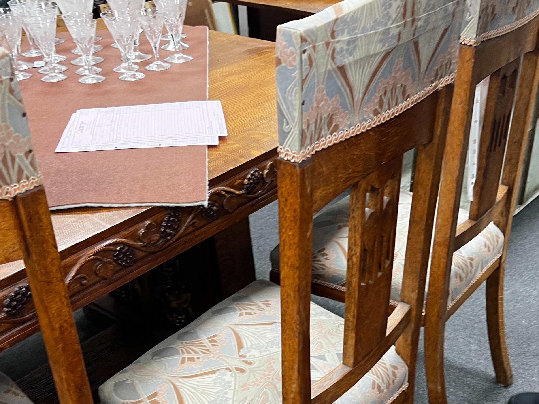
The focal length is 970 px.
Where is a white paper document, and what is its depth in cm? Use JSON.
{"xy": [143, 127], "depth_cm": 171.7}
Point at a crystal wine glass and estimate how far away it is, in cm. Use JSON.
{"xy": [46, 38], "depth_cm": 192.0}
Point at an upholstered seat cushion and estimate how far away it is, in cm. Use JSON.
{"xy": [248, 385], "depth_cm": 162.9}
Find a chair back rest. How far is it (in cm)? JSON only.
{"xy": [360, 149], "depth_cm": 134.4}
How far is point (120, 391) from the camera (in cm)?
165.4
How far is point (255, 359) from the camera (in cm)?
167.8
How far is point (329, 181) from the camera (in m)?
1.318
